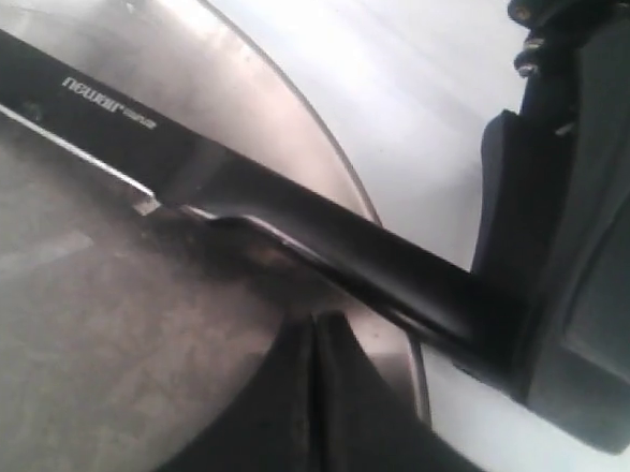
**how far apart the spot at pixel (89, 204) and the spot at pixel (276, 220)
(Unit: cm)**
About 4.4 centimeters apart.

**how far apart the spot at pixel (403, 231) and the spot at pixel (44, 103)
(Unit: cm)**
About 10.4 centimeters apart.

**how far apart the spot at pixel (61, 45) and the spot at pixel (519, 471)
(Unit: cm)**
About 16.9 centimeters apart.

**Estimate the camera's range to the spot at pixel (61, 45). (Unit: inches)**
Depth: 5.9 inches.

